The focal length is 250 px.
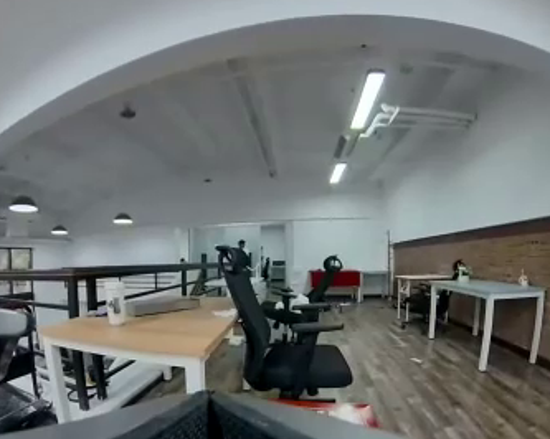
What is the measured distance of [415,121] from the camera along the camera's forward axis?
10.789ft

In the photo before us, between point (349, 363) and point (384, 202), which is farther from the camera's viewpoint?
point (384, 202)

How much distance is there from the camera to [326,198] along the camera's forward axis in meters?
6.14

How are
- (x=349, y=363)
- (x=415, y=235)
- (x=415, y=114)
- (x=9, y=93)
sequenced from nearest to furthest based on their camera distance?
(x=9, y=93), (x=349, y=363), (x=415, y=114), (x=415, y=235)

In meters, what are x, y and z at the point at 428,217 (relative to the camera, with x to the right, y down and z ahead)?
(2.780, -0.125, 4.448)

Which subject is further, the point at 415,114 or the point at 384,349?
the point at 415,114

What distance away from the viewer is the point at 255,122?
13.798 feet

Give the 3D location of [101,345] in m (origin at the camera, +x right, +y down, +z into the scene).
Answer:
(-0.598, 0.432, 0.661)

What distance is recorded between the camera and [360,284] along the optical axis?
5.90 m

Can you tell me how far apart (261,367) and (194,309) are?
1.614ft

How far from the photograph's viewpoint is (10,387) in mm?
804

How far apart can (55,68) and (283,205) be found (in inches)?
199.52

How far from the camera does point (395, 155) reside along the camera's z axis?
16.831 ft

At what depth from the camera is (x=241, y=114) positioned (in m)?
4.01

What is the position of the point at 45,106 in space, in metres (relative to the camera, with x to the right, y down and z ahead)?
(-1.490, -0.881, 1.248)

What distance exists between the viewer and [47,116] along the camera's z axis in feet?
4.39

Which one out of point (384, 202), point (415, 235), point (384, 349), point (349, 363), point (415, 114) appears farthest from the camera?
point (384, 202)

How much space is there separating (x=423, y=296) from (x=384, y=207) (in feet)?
10.13

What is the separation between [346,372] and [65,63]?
2.60 meters

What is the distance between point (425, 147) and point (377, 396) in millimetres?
4289

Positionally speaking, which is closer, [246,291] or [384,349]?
[246,291]

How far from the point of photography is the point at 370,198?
625.1cm

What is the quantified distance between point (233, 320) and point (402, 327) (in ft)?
11.21
